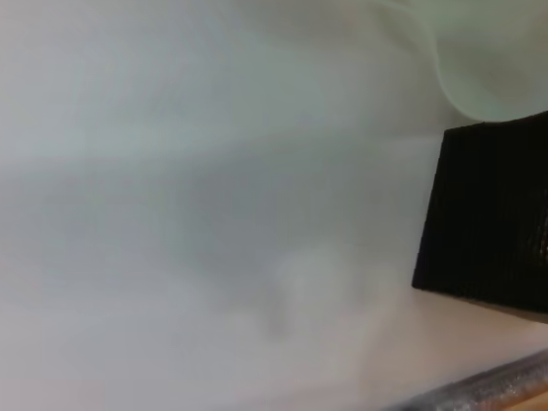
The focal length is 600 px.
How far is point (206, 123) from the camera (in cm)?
22.8
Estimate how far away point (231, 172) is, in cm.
23.1
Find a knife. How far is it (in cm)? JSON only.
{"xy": [494, 384], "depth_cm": 26.1}
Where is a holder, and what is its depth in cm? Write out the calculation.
Location: (490, 222)
Opposite edges: (479, 123), (479, 305)
Span in the image = 305 − 123 = 182 px
True span ≈ 7.2 cm
Depth = focal length × true span ÷ span in the image = 600 × 7.2 ÷ 182 = 23.7 cm
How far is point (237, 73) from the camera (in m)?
0.235
